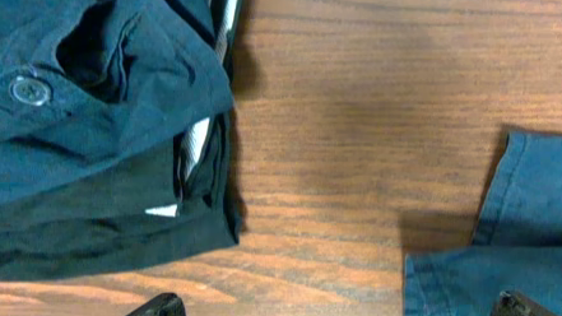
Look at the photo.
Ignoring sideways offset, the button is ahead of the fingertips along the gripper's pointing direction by 5.2 in.
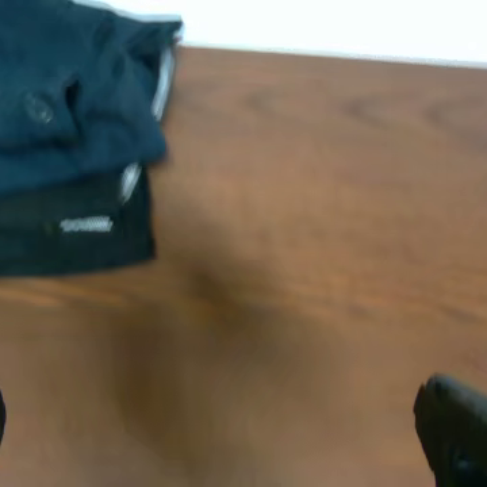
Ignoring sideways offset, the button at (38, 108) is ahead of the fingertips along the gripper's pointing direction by 10.0 in.
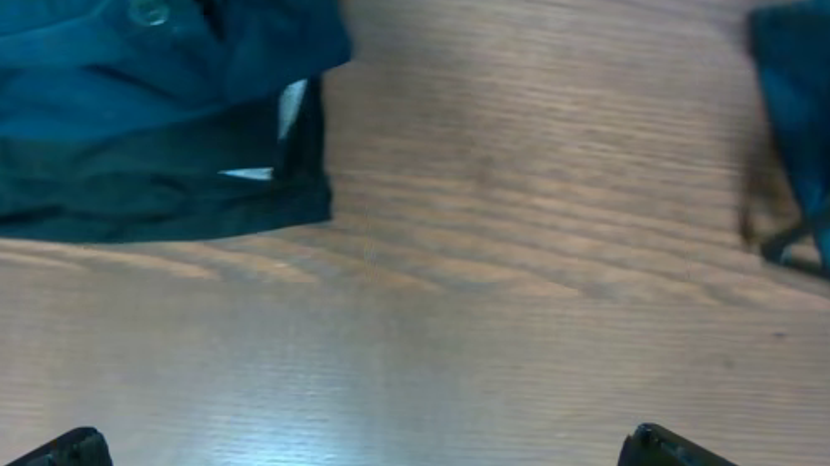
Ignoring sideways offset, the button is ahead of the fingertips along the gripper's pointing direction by 7.4 in.
